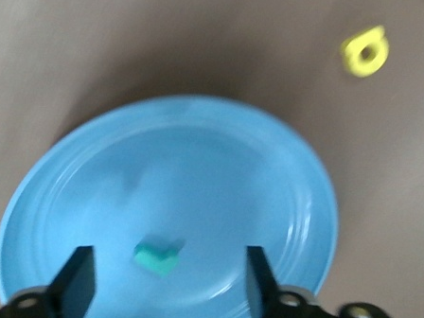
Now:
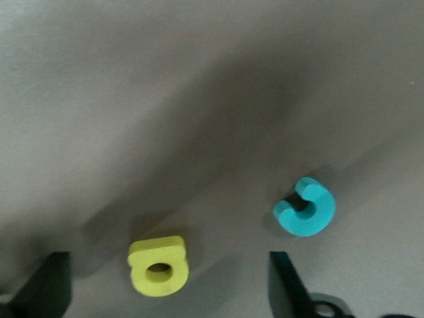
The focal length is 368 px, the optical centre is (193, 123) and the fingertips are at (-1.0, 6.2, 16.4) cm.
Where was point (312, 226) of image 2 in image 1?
out of view
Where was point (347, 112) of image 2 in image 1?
out of view
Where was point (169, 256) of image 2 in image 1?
[372, 39]
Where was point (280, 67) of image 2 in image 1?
out of view
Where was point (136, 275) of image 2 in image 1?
[353, 62]
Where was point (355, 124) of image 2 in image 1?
out of view
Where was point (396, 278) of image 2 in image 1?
out of view
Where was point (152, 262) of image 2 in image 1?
[362, 48]
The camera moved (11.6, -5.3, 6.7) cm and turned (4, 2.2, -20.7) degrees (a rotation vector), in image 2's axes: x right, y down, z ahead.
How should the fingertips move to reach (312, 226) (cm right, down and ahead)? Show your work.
Same point in image 1: out of view, so can't triangulate
Depth by eye ≈ 15.9 cm
Right of the camera = (x - centre x) * depth / focal length = (312 - 193) * 15.9 / 368 = 5.1 cm
Down from the camera = (y - centre y) * depth / focal length = (226 - 123) * 15.9 / 368 = 4.5 cm
From the fingertips = (right, down, depth) - fingertips = (5.1, 4.5, 15.9) - (-1.0, 6.2, 16.4) = (6.1, -1.7, -0.5) cm
Is that point where the fingertips would close? no
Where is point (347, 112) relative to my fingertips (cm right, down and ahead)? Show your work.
Same point in image 1: out of view, so can't triangulate
Depth by eye ≈ 15.4 cm
Right of the camera = (x - centre x) * depth / focal length = (347 - 193) * 15.4 / 368 = 6.4 cm
Down from the camera = (y - centre y) * depth / focal length = (112 - 123) * 15.4 / 368 = -0.5 cm
From the fingertips = (right, down, depth) - fingertips = (6.4, -0.5, 15.4) - (-1.0, 6.2, 16.4) = (7.4, -6.7, -1.0) cm
Is that point where the fingertips would close? no
